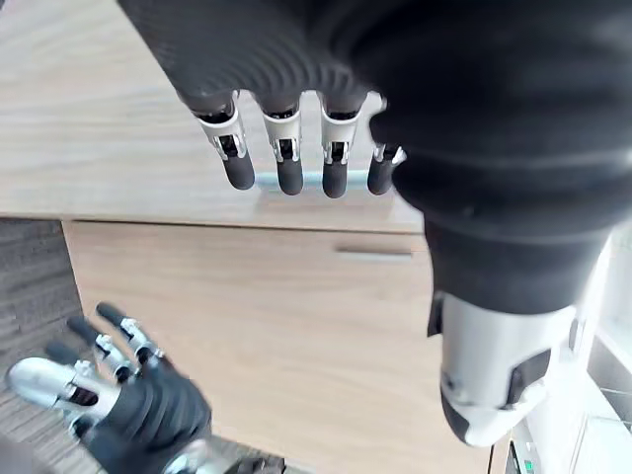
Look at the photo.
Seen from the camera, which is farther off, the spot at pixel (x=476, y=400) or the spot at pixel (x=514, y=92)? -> the spot at pixel (x=476, y=400)
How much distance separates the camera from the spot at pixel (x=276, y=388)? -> 55.6 cm
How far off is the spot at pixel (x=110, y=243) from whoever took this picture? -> 61.4 cm
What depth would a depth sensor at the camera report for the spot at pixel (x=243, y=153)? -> 16.5 cm
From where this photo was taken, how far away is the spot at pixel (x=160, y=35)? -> 7.3 cm
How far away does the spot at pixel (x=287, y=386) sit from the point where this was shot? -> 54.5 cm
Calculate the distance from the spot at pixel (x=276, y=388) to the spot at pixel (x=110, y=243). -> 44.6 cm
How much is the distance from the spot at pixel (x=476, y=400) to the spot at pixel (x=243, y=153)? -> 15.3 cm
